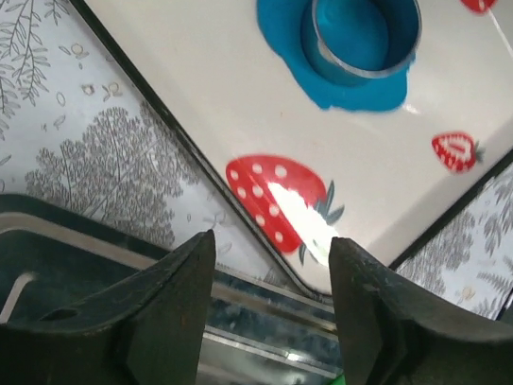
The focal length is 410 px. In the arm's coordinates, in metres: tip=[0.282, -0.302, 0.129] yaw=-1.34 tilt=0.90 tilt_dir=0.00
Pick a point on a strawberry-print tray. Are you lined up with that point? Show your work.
Strawberry-print tray: pixel (364, 176)
Where the gripper would land if it went straight down: (221, 224)
Offset right in the image ≈ 0.099 m
Offset up in the image ≈ 0.032 m
Image right, in the arm's axes = (cos(yaw), sin(yaw)) = (cos(-1.34), sin(-1.34)) = (0.229, -0.973)
Image up, in the arm's axes = (-sin(yaw), cos(yaw)) = (0.973, 0.229)
Move = offset right × image right + offset up × image up = 0.099 × (0.229, -0.973) + 0.032 × (0.973, 0.229) = (0.054, -0.089) m
New position = tip + move = (0.282, -0.302) + (0.054, -0.089) = (0.336, -0.391) m
Length of the move = √(0.054² + (-0.089)²) = 0.104 m
Lined up (within 0.02 m)? 0.104 ≥ 0.02, so no
